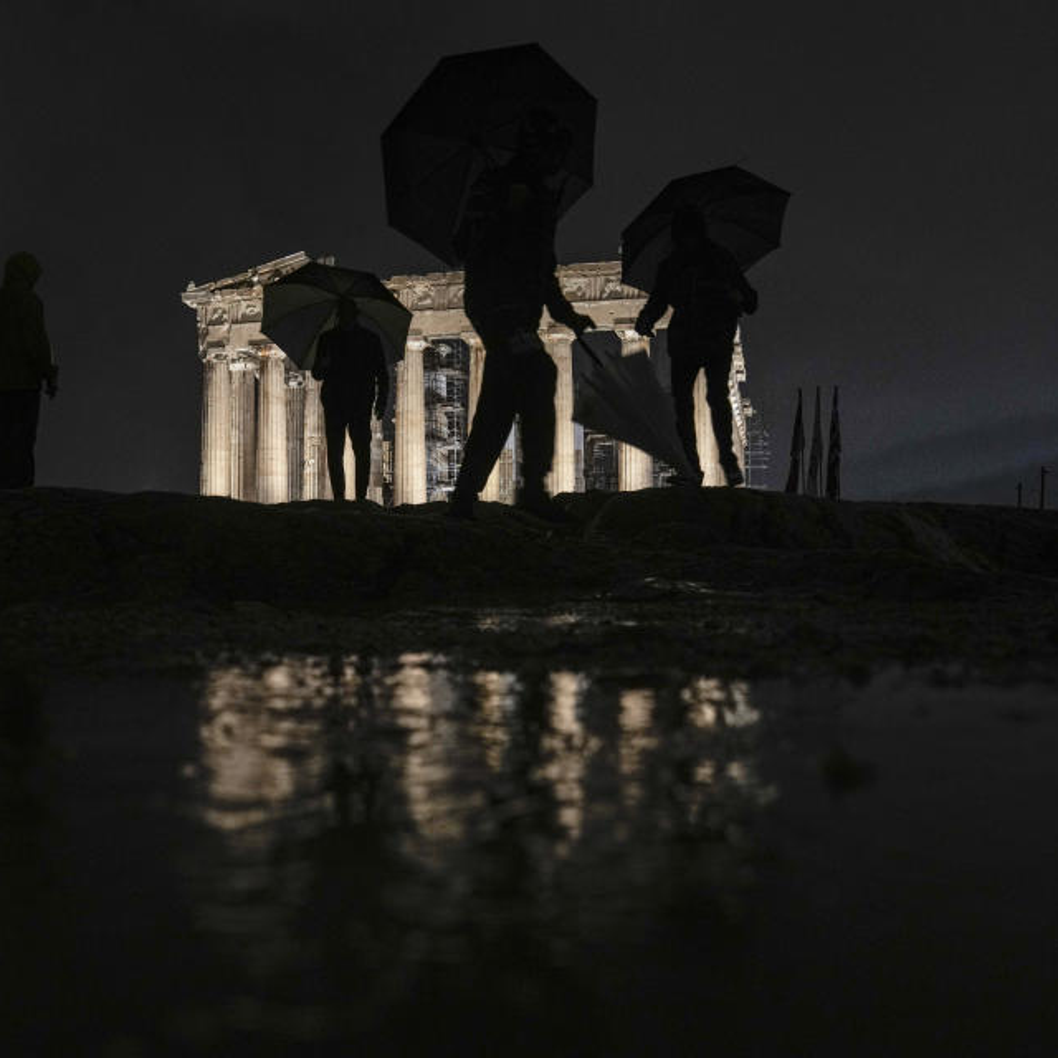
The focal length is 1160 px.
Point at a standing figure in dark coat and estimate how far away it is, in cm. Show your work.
Pixel: (516, 313)
Edges: (519, 505), (529, 114)
Apparent size = √((529 - 519)² + (505 - 114)²) = 391 px
True size ≈ 163.4 cm
Distance = focal length · true size / apparent size = 1160 · 163.4 / 391 = 484.8 cm
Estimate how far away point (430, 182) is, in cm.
553.1
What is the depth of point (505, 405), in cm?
493.6
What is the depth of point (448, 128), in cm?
537.7
